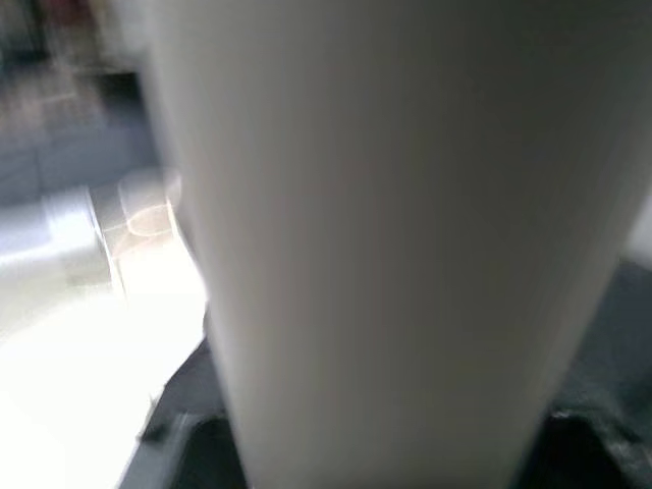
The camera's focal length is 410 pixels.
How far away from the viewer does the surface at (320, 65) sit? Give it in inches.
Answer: 1.5 in
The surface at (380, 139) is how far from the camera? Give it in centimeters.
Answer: 4.1 cm
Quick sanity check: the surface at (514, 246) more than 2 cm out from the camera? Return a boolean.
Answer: True
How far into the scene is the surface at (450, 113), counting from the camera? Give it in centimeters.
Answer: 3.9 cm
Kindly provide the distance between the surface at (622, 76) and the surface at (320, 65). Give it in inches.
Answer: 1.1 in
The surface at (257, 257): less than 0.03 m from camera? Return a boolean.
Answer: False
